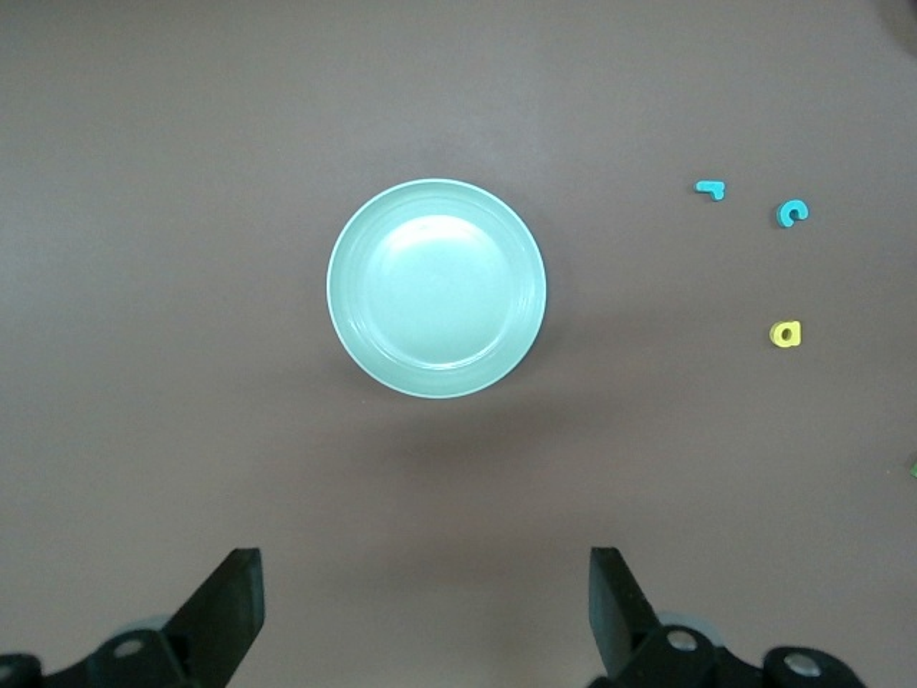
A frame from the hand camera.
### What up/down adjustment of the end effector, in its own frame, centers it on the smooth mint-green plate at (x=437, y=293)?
You'd move 0.084 metres up.

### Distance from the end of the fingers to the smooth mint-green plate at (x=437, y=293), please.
About 0.373 metres straight-line.

